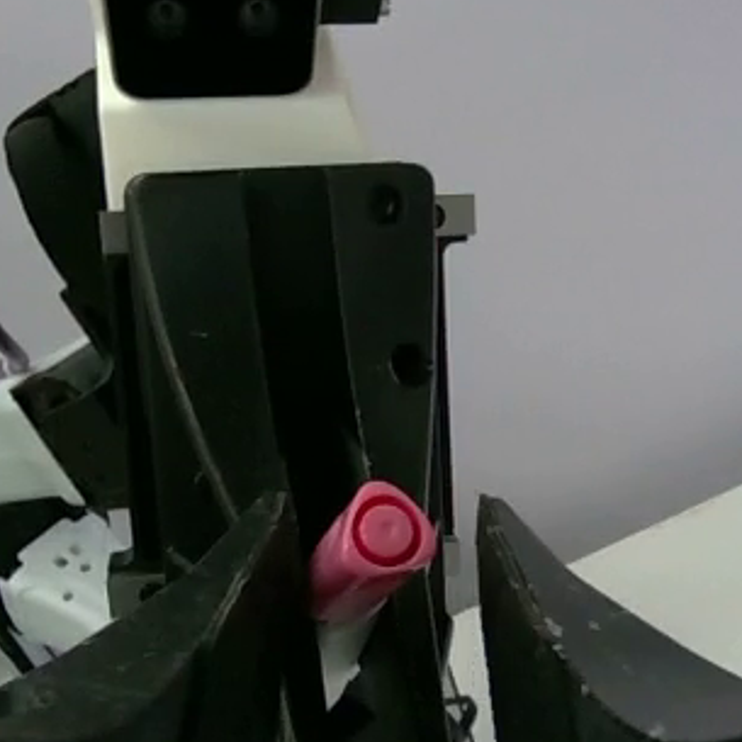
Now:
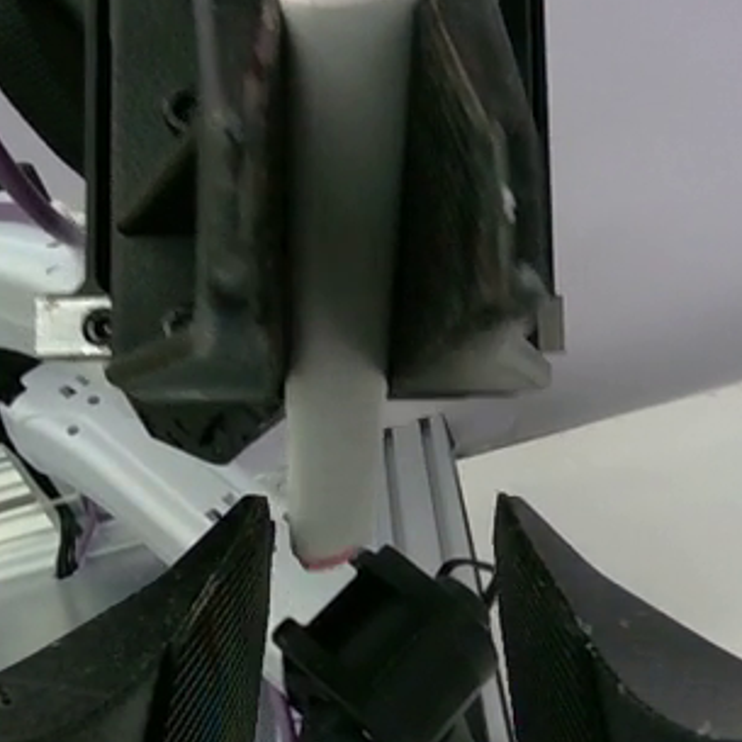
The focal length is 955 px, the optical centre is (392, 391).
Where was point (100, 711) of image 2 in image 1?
on the gripper
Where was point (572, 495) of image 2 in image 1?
hidden
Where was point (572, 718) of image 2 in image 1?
on the gripper
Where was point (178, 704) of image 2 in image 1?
on the gripper
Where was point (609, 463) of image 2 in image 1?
hidden
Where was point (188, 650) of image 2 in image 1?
on the gripper
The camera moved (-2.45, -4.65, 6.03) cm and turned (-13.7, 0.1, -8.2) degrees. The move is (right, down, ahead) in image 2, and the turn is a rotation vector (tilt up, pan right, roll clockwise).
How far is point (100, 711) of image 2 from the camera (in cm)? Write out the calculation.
In image 1: it moves with the camera, so can't triangulate
Depth ~ 7.2 cm
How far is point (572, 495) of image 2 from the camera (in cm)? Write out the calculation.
In image 1: hidden, so can't triangulate
Depth ~ 62.7 cm
